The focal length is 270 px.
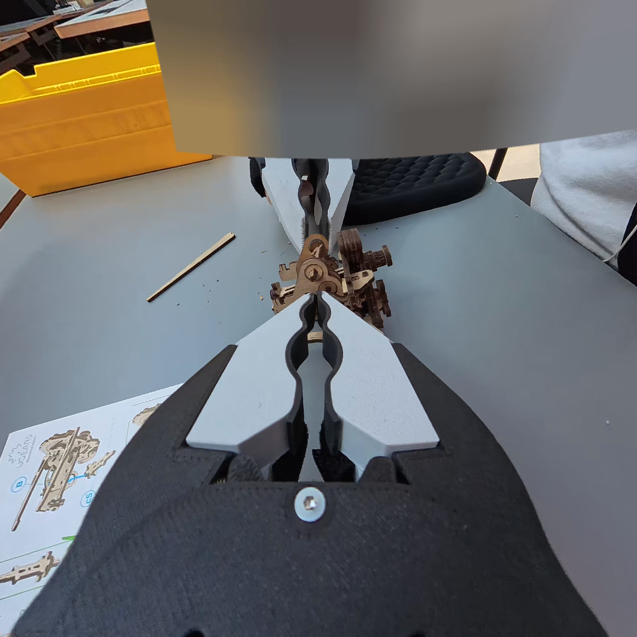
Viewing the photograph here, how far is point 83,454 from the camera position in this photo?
0.167 meters

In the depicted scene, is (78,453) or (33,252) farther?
(33,252)

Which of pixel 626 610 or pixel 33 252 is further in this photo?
pixel 33 252

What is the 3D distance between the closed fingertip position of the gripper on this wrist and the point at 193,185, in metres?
0.307

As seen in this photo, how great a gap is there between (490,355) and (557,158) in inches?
7.31

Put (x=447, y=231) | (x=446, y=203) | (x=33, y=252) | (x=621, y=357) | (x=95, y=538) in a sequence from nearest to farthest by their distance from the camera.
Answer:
(x=95, y=538) < (x=621, y=357) < (x=447, y=231) < (x=446, y=203) < (x=33, y=252)

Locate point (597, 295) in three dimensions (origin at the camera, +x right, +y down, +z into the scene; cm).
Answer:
(20.1, -1.6, 19.3)

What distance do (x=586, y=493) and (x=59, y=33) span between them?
1876mm

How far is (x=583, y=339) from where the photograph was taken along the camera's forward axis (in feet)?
0.575

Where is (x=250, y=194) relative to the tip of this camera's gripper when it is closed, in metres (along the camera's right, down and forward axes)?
(-0.082, -0.136, 0.171)

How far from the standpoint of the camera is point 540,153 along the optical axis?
0.249 m

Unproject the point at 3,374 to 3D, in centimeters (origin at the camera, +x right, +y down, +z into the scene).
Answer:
(-24.6, 4.4, 20.9)

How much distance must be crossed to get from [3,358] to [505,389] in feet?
1.232

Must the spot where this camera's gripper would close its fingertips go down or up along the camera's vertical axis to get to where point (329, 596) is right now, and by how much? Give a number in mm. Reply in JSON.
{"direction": "down", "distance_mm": 56}

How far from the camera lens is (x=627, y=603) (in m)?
0.109

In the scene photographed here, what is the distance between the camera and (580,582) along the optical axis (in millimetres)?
114

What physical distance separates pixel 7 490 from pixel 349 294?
234mm

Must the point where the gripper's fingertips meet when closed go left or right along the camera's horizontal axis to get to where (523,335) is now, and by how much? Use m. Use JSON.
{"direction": "right", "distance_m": 0.139}

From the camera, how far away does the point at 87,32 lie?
105.3 centimetres

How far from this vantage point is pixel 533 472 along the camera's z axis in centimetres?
13.7

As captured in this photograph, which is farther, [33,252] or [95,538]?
[33,252]

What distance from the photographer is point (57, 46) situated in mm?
3025

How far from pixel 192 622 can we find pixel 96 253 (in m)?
0.354

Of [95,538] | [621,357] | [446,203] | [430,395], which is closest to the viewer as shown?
[95,538]

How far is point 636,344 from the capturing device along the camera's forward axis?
0.170 m

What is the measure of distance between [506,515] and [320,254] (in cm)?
13.2

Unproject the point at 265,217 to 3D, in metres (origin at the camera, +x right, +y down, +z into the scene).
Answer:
(-0.058, -0.111, 0.294)
